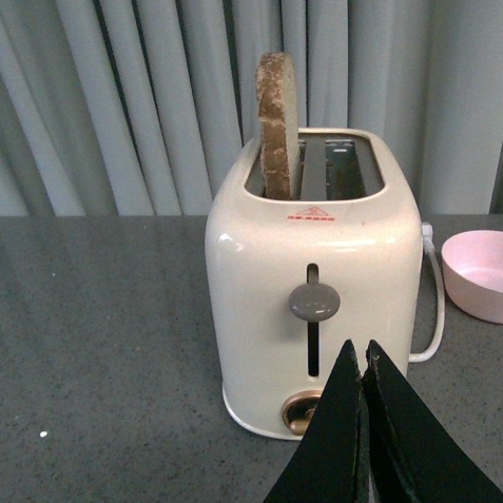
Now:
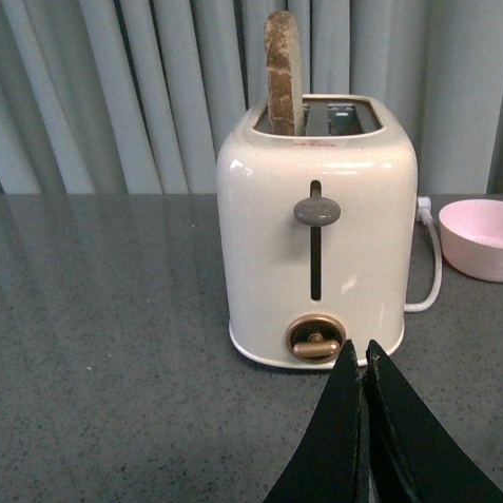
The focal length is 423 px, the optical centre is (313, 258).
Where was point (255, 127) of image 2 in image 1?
[247, 184]
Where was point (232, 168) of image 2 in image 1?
[222, 239]
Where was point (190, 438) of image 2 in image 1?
out of view
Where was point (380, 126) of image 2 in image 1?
[381, 179]
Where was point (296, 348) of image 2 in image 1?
[293, 425]
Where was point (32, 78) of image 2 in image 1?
[14, 100]
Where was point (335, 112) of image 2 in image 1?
[333, 148]
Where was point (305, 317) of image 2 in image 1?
[302, 394]
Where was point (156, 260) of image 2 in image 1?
[147, 298]
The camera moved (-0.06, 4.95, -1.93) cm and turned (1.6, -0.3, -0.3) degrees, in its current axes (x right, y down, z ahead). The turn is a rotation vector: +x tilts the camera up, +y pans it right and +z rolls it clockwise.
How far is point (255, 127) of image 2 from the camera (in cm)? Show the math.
In image 1: (247, 184)
Lens distortion: small
With the camera's turn undone = (247, 184) rotated by (-1.6, 0.3, 0.3) degrees = (250, 196)
Disparity in y = 196 − 127 = 69 px
Pixels from centre = 196 − 258 = -62 px
Depth = (focal length × move down − pixels from centre × move ahead) / disparity = (423 × 4.95 − (-62) × (-1.93)) / 69 = (2093.85 − 119.66) / 69 = 1974.19 / 69 = 28.6 cm
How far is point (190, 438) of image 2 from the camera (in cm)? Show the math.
In image 1: out of view, so can't triangulate
Depth ≈ 25.7 cm
